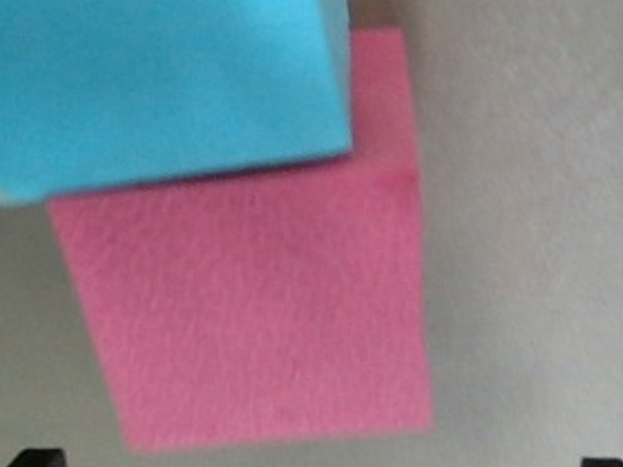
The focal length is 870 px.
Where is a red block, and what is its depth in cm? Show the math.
Location: (264, 296)
Edges: (68, 259), (421, 227)
Size in pixels = √((421 − 68)² + (259 − 227)²) = 354 px
True size ≈ 5.7 cm
Distance = focal length × true size ÷ size in pixels = 870 × 5.7 ÷ 354 = 14.0 cm
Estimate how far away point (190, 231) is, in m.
0.138
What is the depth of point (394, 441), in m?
0.249
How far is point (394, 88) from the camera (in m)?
0.159
